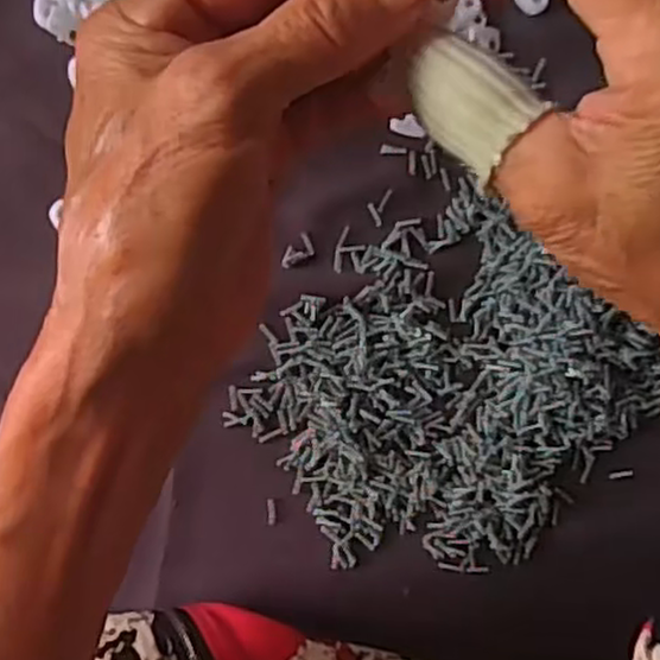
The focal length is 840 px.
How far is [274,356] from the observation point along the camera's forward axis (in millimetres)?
392

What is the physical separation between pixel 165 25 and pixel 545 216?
0.097 metres

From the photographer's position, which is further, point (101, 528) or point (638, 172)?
point (101, 528)

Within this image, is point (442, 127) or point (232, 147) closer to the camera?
point (232, 147)

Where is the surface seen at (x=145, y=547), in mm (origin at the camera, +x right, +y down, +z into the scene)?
(-83, 98, 373)

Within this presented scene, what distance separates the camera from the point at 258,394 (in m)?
0.390

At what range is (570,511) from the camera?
42.3 cm

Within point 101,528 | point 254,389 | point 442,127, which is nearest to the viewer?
point 442,127

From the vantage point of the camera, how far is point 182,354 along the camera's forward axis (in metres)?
0.198

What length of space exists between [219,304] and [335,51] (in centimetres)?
6.3

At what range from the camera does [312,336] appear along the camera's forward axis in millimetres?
396

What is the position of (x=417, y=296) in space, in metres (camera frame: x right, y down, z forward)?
(0.041, -0.016, 0.405)

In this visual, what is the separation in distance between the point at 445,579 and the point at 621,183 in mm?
276

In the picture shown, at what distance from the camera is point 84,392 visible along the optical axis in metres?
0.194

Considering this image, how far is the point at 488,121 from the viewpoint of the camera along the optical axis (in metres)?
0.191

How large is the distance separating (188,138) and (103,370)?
5.7cm

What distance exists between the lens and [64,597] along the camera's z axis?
0.744 feet

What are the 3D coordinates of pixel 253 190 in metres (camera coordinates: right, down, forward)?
(-0.018, -0.032, 0.189)

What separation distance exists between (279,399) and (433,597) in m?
0.121

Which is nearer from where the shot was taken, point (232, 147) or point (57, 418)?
point (232, 147)

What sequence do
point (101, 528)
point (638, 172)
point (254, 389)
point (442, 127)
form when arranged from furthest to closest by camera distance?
point (254, 389) > point (101, 528) > point (442, 127) > point (638, 172)

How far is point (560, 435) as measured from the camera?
42.3 cm

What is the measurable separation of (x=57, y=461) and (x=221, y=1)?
12.0 cm
